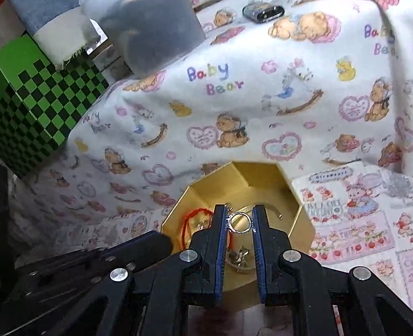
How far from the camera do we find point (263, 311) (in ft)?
0.452

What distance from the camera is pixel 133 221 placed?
11.44 inches

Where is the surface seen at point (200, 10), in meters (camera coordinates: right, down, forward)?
(-0.013, -0.175, 0.212)

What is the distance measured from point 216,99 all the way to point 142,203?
0.182m

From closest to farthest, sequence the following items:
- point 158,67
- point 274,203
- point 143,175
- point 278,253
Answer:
point 278,253 → point 158,67 → point 274,203 → point 143,175

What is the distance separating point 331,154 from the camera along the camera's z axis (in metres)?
0.187

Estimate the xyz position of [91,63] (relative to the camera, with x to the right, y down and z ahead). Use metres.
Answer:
(-0.164, -0.138, 0.264)

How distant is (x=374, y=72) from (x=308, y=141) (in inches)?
3.27

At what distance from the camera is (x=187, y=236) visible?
0.705 ft

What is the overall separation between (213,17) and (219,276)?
0.239 metres

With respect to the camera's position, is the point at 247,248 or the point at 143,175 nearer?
the point at 247,248

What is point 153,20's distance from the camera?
0.484ft

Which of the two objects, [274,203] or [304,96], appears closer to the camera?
[304,96]

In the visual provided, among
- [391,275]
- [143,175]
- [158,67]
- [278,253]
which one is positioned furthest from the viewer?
[143,175]

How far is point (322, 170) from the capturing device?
201 mm

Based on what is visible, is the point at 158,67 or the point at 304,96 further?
the point at 158,67

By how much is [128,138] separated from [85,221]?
22.8 cm

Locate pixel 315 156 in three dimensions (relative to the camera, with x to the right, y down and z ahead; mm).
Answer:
(100, -10, 193)

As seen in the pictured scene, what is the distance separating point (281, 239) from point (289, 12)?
14.3 centimetres

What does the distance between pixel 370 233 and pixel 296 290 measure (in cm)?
11.9

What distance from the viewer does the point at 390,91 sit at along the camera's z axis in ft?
0.428

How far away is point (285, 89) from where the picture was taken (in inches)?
5.73

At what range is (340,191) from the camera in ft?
0.578
